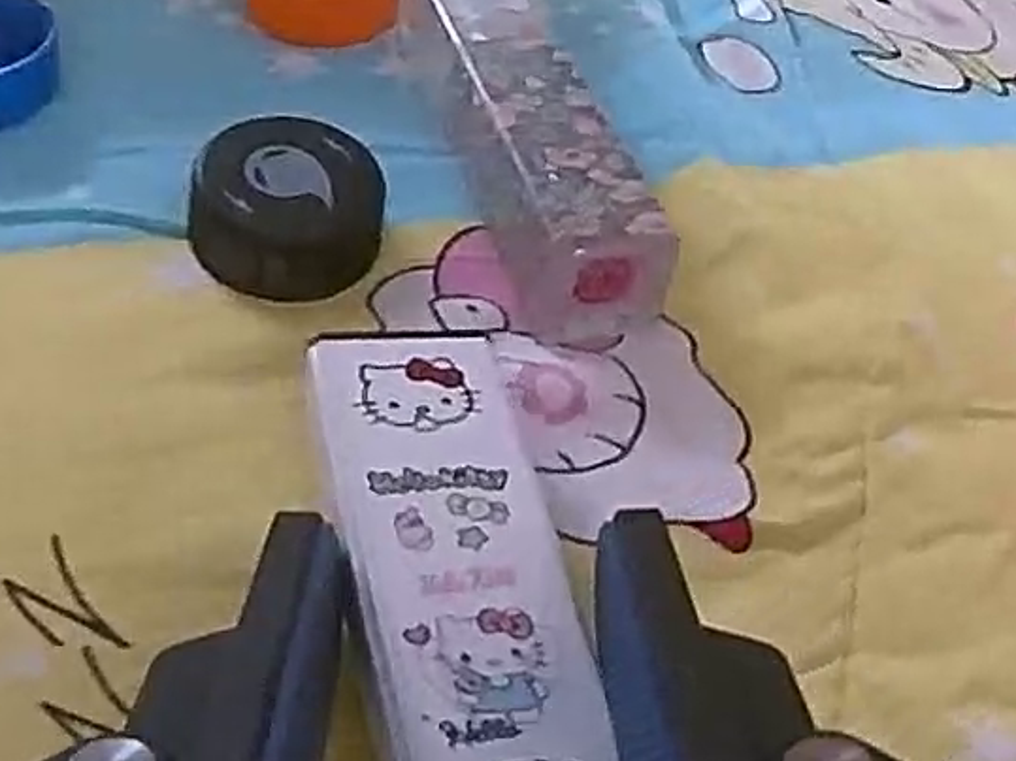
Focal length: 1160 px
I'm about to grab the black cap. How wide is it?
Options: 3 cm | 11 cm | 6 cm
3 cm
